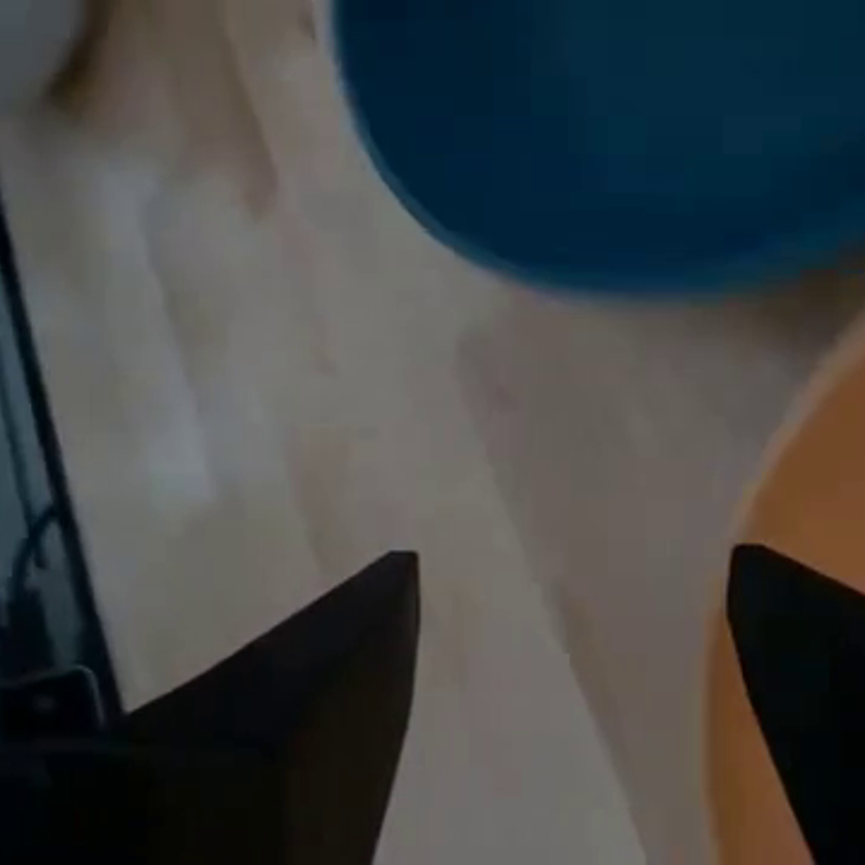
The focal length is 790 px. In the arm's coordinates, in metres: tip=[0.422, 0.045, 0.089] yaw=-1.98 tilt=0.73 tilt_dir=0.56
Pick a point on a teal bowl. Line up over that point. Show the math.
Teal bowl: at (734, 121)
Going straight down, the gripper lands at: (777, 529)
Error right in the image ≈ -0.008 m
Error up in the image ≈ 0.097 m
Image right, in the arm's axes = (cos(yaw), sin(yaw)) = (cos(-1.98), sin(-1.98)) = (-0.398, -0.917)
Image up, in the arm's axes = (-sin(yaw), cos(yaw)) = (0.917, -0.398)
Move = error right × image right + error up × image up = -0.008 × (-0.398, -0.917) + 0.097 × (0.917, -0.398) = (0.092, -0.031) m
New position = tip + move = (0.422, 0.045) + (0.092, -0.031) = (0.514, 0.014) m
Distance to move = √(0.092² + (-0.031)²) = 0.097 m
Already lined up (within 0.02 m)? 0.097 ≥ 0.02, so no
